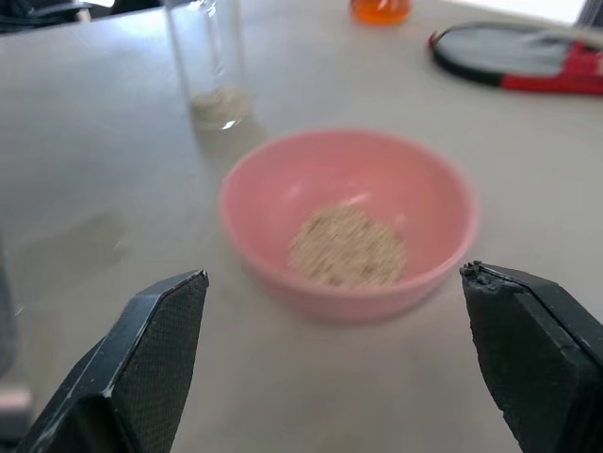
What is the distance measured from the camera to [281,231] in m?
0.236

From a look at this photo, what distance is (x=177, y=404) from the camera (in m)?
0.078

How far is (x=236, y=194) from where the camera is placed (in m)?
0.209

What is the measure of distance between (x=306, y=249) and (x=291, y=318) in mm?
47

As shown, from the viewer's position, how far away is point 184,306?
0.087 m

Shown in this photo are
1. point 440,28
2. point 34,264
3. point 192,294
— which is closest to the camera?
point 192,294

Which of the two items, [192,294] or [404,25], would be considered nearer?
[192,294]

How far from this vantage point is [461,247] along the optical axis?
16.7 cm

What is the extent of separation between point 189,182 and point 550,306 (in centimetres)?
27.4

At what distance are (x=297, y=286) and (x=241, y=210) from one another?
0.232 feet

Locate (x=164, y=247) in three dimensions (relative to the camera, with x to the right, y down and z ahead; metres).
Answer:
(-0.089, 0.014, 0.249)

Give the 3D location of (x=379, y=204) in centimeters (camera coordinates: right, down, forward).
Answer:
(5.5, -1.5, 24.7)

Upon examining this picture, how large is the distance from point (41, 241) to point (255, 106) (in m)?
0.235

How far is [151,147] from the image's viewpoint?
1.126 ft

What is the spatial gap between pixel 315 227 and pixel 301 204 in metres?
0.020

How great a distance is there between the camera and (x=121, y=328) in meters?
0.069

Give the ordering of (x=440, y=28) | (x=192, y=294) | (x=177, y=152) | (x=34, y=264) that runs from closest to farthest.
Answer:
(x=192, y=294) < (x=34, y=264) < (x=177, y=152) < (x=440, y=28)

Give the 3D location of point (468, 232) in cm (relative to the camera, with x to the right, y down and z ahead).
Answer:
(8.3, 0.3, 17.9)

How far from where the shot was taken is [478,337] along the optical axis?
9.1 centimetres

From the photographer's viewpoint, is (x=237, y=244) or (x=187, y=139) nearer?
(x=237, y=244)

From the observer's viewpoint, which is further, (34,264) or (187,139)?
(187,139)

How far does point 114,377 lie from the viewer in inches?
2.32

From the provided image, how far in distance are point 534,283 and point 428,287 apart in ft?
0.293
